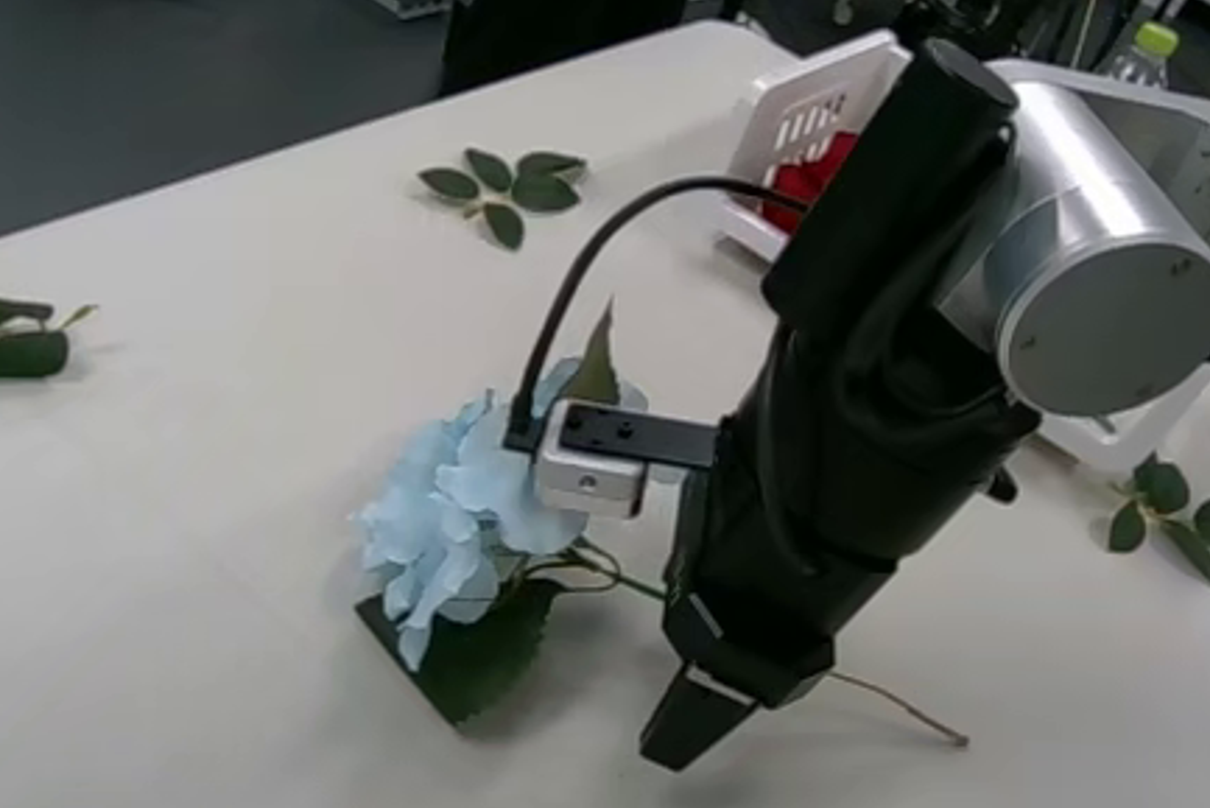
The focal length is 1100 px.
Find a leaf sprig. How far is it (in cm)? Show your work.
Position in the image: (490, 191)
Opposite edges: (433, 197), (578, 203)
Span in the image = √((578 - 433)² + (203 - 197)²) = 145 px
Real span ≈ 10.9 cm
Depth = focal length × real span / span in the image = 1100 × 10.9 / 145 = 82.7 cm
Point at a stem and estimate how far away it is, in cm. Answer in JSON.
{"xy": [887, 694], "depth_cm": 54.9}
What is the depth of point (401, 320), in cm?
66.8
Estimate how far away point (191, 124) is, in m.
2.13
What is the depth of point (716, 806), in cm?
47.7
